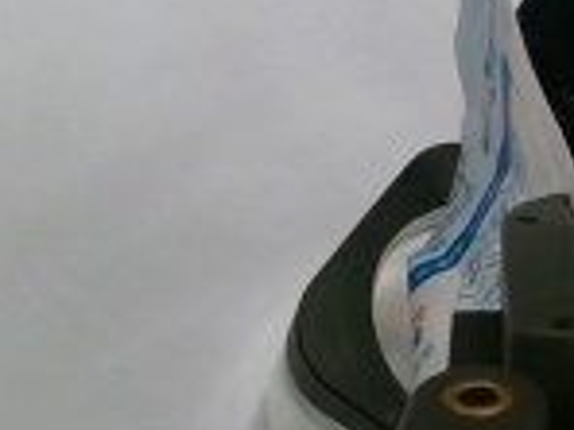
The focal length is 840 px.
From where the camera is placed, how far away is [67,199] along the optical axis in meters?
0.270

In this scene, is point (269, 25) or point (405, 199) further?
point (269, 25)

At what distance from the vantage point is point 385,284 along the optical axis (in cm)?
17.9

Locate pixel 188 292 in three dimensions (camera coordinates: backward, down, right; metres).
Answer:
(-0.260, 0.023, -0.027)

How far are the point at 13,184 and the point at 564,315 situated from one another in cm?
21.5

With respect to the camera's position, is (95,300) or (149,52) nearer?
(95,300)

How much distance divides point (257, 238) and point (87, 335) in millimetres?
56

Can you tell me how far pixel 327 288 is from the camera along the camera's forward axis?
6.97 inches

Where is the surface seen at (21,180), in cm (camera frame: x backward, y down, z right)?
(-27.1, -1.0, -7.4)

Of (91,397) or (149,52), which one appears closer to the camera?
(91,397)

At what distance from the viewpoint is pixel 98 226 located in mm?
267

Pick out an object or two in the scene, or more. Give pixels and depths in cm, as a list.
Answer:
- small black container [343, 346]: 17.1 cm

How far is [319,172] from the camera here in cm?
28.7

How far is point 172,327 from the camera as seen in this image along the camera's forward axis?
254 millimetres

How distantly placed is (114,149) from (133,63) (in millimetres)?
34

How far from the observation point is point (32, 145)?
27.7cm

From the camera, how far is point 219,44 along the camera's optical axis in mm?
306

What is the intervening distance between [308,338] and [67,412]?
0.095m
